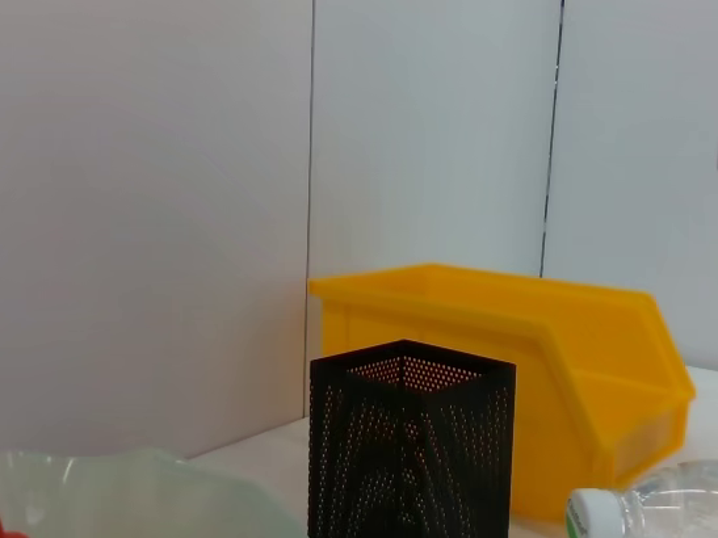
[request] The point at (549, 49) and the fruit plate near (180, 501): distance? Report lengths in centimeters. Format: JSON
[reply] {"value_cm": 66.3}
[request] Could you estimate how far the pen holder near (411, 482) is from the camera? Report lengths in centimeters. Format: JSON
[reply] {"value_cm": 33.8}
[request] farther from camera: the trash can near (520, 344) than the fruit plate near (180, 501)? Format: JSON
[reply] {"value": true}
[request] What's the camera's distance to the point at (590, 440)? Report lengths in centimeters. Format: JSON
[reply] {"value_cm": 41.7}
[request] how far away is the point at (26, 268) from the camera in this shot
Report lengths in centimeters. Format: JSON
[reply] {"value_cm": 42.7}
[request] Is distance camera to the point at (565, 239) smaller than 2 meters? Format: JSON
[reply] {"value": true}
